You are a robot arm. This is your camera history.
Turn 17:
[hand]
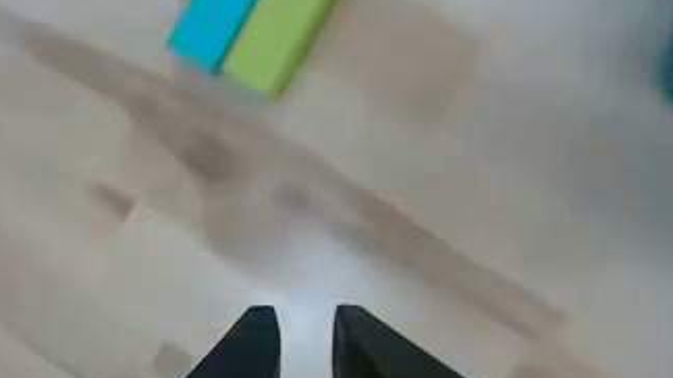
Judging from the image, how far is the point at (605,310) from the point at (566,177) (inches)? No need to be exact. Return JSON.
{"value_in": 2}
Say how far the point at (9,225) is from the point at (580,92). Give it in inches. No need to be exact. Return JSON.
{"value_in": 10}
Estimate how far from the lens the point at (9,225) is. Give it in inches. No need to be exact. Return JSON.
{"value_in": 12}
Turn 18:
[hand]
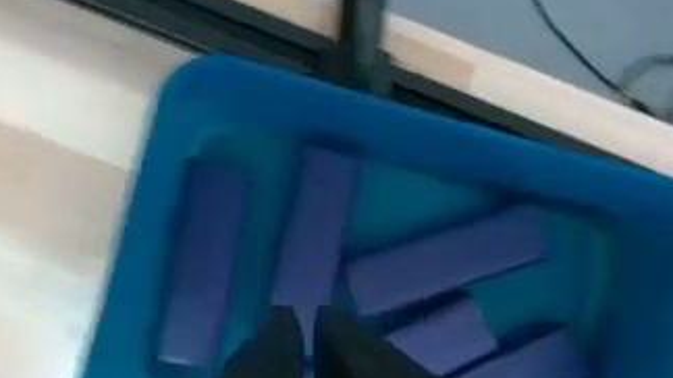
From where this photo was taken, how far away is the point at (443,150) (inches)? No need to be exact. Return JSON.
{"value_in": 9}
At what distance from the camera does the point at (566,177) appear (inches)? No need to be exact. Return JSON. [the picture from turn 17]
{"value_in": 11}
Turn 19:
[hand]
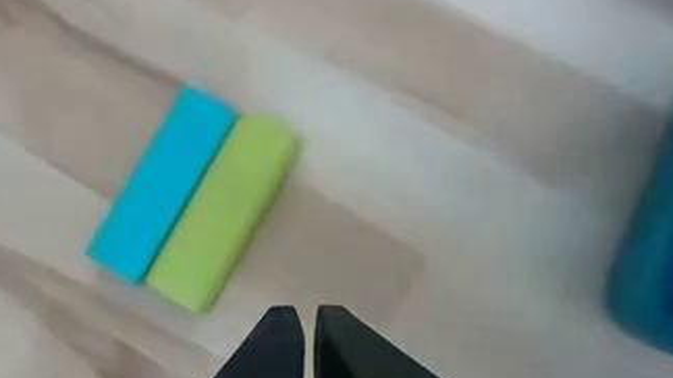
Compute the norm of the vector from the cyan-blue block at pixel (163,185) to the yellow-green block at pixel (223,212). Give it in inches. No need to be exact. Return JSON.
{"value_in": 1}
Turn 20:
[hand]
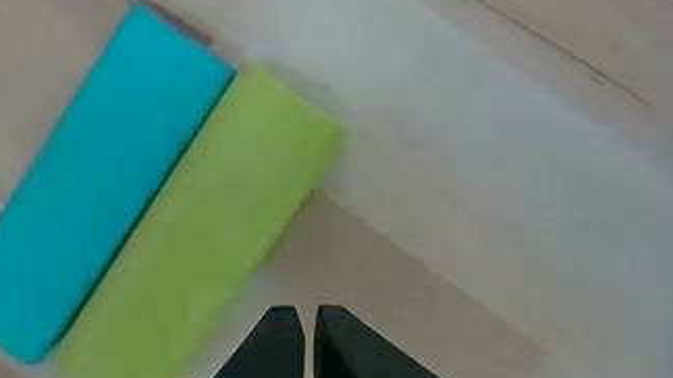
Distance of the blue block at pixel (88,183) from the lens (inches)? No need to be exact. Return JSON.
{"value_in": 5}
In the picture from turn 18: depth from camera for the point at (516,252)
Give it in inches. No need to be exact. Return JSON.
{"value_in": 10}
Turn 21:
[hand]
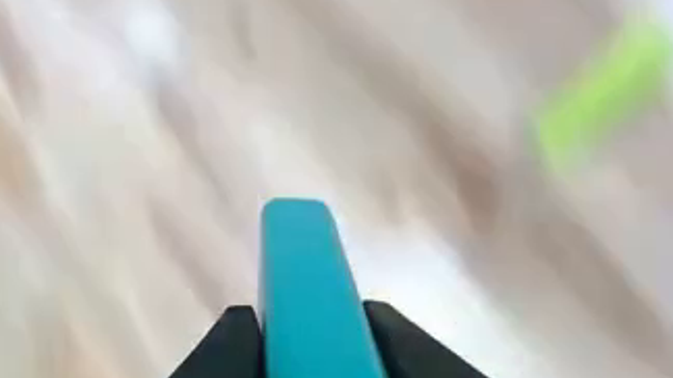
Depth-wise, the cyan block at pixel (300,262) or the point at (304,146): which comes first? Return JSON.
{"value": "cyan block at pixel (300,262)"}
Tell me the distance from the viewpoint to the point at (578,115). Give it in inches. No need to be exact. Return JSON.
{"value_in": 15}
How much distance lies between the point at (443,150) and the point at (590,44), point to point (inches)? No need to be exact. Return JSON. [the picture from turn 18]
{"value_in": 42}
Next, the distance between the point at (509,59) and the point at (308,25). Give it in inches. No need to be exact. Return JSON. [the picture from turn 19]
{"value_in": 3}
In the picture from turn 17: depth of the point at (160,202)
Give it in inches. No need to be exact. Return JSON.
{"value_in": 12}
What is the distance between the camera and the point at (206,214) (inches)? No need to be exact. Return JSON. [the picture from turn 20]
{"value_in": 5}
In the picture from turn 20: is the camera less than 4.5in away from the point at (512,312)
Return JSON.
{"value": false}
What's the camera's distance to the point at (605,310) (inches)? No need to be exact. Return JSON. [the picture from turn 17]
{"value_in": 11}
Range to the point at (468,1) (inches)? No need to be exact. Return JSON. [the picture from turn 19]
{"value_in": 11}
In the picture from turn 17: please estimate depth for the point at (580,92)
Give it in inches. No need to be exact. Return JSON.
{"value_in": 11}
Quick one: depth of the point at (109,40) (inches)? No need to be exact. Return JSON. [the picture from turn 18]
{"value_in": 10}
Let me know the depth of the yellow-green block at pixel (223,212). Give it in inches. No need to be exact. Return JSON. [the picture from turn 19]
{"value_in": 10}
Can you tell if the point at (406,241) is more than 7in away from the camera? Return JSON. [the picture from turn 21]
{"value": true}
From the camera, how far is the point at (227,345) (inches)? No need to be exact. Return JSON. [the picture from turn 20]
{"value_in": 6}
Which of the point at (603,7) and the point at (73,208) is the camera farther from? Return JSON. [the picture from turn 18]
{"value": "point at (603,7)"}
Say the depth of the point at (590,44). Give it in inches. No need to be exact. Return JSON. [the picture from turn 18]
{"value_in": 48}
